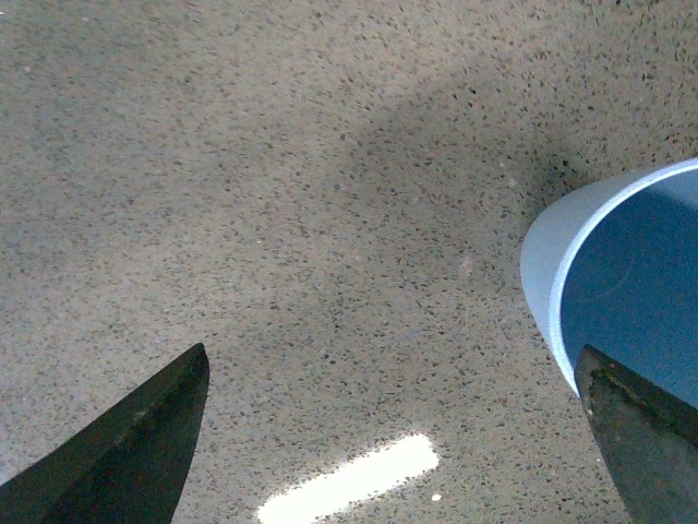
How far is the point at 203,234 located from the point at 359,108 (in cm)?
11.0

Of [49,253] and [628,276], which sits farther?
[49,253]

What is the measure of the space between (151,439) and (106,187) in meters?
0.22

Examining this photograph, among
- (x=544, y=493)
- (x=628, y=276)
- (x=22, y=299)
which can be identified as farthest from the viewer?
(x=22, y=299)

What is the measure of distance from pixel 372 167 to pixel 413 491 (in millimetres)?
181

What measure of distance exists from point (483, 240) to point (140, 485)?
0.611 feet

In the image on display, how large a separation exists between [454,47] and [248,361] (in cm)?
20.0

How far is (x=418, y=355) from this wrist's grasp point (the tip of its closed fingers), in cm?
13.7

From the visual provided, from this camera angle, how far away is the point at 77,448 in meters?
0.07

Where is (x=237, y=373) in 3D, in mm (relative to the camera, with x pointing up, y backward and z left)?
(-62, -254, 65)

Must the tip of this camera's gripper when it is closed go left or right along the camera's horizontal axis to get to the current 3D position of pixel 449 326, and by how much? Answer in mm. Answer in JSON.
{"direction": "right", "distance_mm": 44}

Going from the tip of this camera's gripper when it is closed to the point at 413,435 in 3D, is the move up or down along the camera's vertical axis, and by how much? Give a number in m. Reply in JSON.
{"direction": "down", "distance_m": 0.071}

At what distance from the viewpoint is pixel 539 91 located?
0.676 ft

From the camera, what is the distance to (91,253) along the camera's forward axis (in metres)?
0.26

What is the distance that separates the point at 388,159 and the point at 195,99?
112 mm

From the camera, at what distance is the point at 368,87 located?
220mm

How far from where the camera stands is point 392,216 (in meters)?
0.23

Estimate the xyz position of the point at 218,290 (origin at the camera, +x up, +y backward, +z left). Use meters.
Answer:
(-0.013, -0.250, 0.075)

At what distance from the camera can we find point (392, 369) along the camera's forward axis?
238mm

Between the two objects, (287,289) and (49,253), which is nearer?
(287,289)

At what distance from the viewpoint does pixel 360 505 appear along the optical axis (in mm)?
252

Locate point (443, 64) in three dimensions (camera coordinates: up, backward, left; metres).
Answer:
(0.100, -0.213, -0.047)

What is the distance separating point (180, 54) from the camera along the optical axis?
9.27 inches

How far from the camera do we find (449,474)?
9.43 inches

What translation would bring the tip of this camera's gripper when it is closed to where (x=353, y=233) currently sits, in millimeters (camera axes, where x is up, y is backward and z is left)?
(40, -129, 6)

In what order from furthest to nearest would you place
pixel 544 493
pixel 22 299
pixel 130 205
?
1. pixel 22 299
2. pixel 130 205
3. pixel 544 493

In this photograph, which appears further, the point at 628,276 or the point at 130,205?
the point at 130,205
